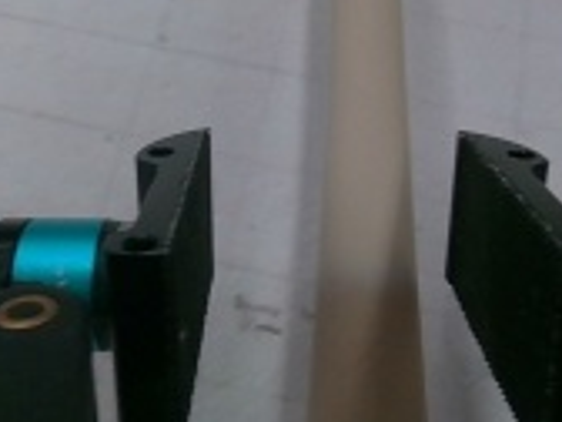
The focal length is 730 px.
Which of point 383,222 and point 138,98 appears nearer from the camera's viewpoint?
point 383,222

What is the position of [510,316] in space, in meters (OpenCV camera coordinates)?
(0.027, 0.012, 0.086)

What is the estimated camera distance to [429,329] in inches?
4.23

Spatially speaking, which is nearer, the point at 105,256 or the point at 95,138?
the point at 105,256

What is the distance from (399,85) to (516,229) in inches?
2.37

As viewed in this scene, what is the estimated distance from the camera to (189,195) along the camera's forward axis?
0.286 feet

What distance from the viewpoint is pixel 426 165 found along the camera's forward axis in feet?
0.441

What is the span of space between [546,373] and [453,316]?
0.032 m

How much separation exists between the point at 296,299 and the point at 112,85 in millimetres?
55

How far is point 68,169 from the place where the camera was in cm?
13.3

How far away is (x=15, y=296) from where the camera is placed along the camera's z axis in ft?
0.237

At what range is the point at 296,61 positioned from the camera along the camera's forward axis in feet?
0.468

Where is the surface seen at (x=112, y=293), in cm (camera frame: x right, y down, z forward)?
(-1.8, 0.8, 7.5)

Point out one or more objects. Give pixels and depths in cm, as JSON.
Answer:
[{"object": "spoon handle", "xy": [366, 259], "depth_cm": 10.7}]

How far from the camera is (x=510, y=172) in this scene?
0.286ft

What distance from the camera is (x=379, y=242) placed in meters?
0.107

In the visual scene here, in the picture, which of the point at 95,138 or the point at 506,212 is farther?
the point at 95,138
